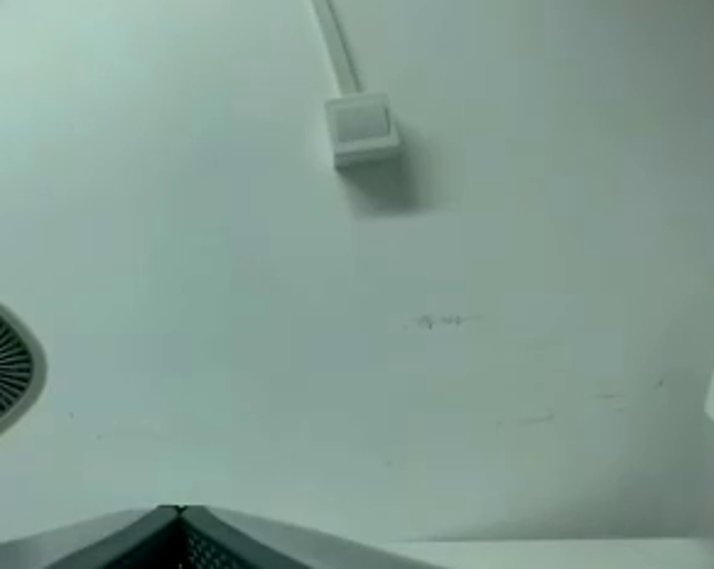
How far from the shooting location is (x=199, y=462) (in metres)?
0.469

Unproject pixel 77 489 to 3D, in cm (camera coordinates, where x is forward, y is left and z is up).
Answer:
(43.8, 43.9, -35.2)

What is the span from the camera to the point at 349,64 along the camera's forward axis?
0.537 metres

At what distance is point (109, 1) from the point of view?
1.703 feet

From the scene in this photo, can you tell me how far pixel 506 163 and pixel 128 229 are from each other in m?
0.555

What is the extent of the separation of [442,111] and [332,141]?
176 mm

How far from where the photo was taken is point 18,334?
11.7cm

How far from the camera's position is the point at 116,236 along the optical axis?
1.589 feet

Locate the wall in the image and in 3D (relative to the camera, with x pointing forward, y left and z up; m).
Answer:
(514,197), at (0.541, -0.218, 0.117)

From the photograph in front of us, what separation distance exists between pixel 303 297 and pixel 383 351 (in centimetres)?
12.8

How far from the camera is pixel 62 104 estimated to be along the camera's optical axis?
0.493 m

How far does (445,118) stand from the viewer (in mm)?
542

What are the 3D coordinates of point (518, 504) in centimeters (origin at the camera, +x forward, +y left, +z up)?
(50.8, -25.2, -29.4)

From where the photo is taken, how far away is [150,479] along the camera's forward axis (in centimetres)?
45.7

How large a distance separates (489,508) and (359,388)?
0.259 metres

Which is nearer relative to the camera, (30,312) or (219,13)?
(30,312)

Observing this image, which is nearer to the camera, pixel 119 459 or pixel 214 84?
pixel 119 459
